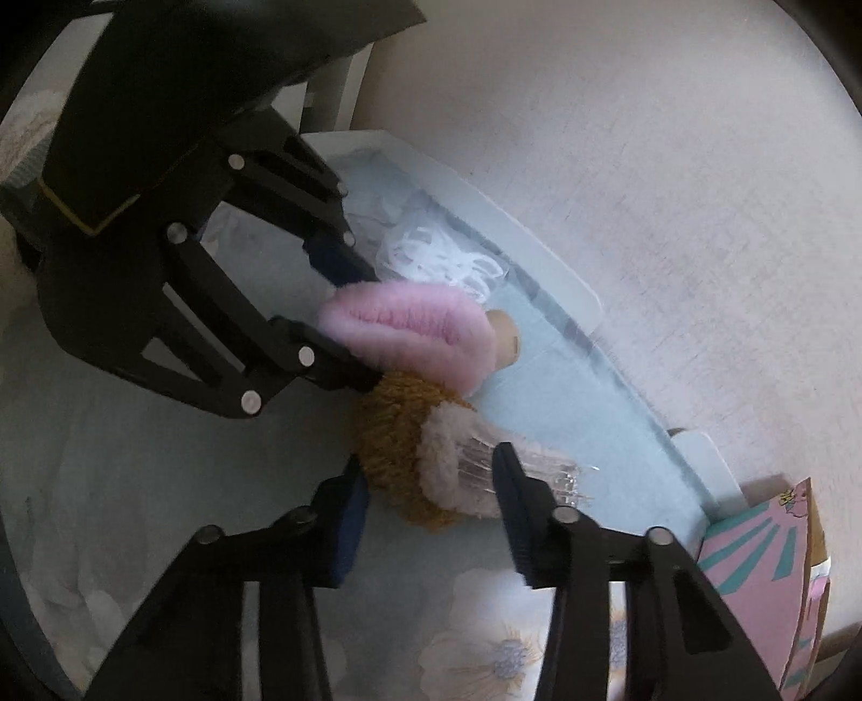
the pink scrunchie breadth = 3.6 cm
